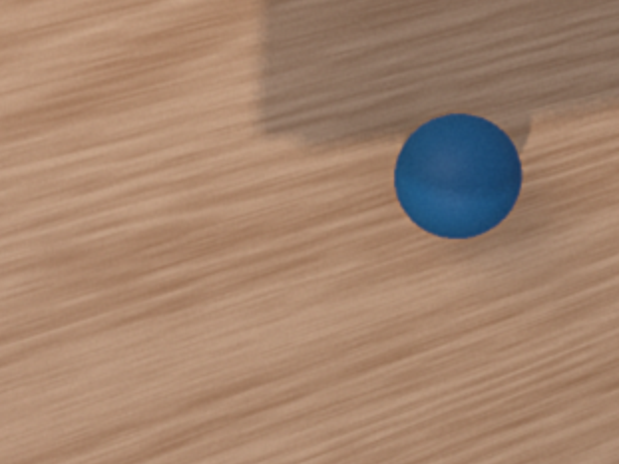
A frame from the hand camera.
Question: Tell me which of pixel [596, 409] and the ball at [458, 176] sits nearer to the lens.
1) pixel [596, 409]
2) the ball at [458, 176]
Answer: 2) the ball at [458, 176]

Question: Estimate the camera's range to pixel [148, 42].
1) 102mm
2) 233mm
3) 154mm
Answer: 2) 233mm

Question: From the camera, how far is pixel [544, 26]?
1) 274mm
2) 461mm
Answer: 1) 274mm

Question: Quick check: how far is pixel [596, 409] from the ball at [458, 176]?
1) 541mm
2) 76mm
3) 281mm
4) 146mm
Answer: 4) 146mm

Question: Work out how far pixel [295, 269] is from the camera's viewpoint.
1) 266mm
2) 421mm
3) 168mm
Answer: 1) 266mm

